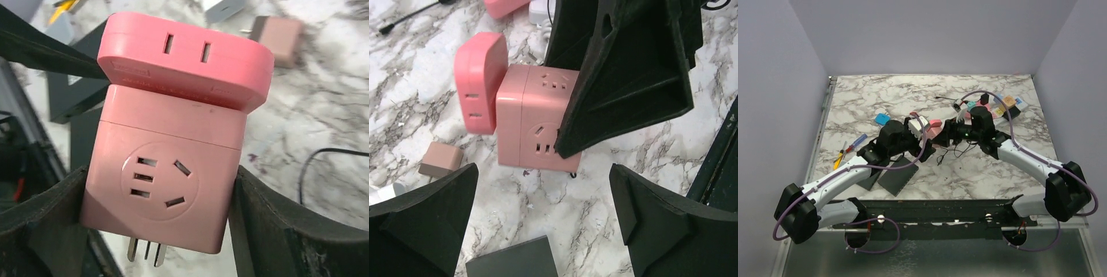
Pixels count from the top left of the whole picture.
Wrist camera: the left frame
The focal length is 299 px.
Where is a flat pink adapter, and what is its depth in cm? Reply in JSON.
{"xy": [185, 60], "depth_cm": 9.7}
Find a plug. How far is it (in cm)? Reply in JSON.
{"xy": [158, 176], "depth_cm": 11.6}
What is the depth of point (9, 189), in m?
0.508
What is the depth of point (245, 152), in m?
0.296
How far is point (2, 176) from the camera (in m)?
0.464
